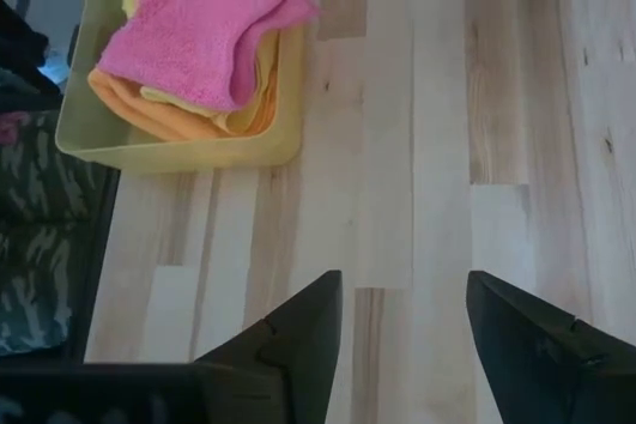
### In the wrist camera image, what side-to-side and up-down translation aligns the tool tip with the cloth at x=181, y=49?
left 14.7 cm; up 7.2 cm

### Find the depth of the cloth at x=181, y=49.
27.8 cm

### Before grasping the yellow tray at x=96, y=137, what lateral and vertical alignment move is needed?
left 24.3 cm; up 0.5 cm

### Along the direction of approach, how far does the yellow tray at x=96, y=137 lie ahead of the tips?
23.4 cm

